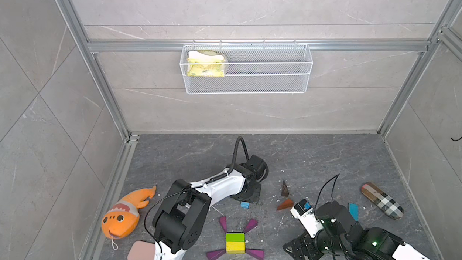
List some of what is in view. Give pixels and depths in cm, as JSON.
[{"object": "purple wedge", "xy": [259, 254], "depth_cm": 86.5}, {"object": "purple wedge", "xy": [212, 255], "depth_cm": 85.8}, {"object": "dark brown wedge upright", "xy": [285, 192], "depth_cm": 100.4}]
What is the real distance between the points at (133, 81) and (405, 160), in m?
1.16
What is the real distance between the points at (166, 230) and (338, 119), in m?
0.94
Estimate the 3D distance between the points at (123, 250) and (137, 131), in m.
0.57
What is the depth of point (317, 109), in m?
1.17
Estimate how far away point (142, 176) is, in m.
1.08
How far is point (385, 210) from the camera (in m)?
0.96
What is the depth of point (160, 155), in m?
1.15
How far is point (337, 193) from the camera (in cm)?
103.5
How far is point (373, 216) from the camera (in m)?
0.97
